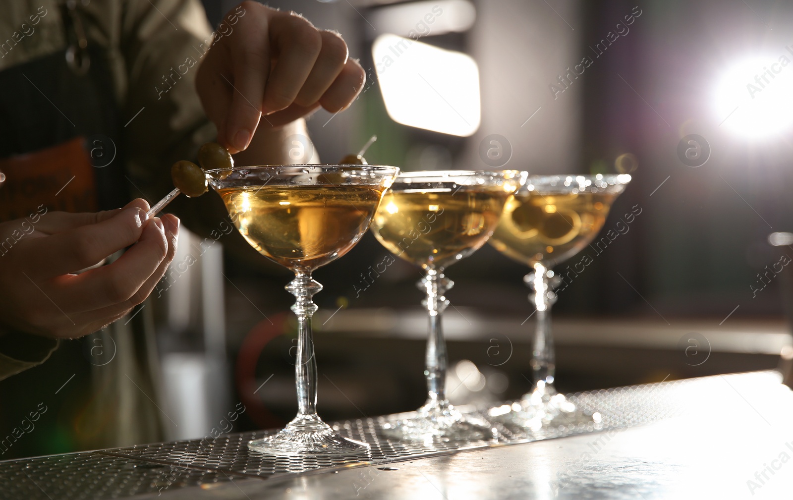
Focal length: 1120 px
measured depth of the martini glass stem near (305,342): 61.2 cm.
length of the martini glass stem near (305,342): 8.0 cm.
